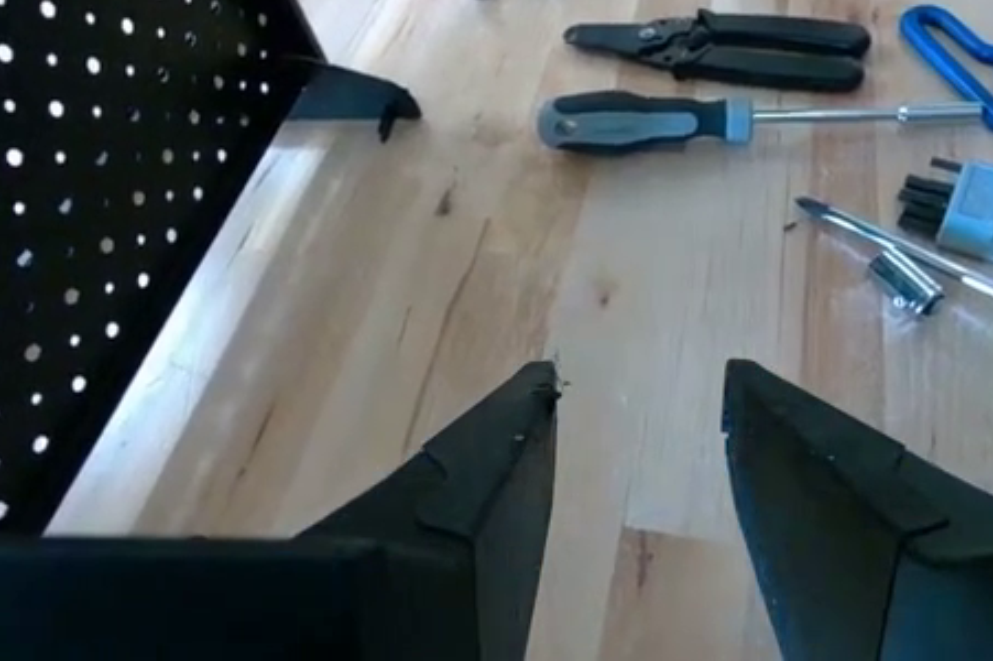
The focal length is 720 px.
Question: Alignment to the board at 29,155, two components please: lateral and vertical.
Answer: left 21.3 cm / up 0.7 cm

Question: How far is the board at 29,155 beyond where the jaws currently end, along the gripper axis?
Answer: 15.8 cm

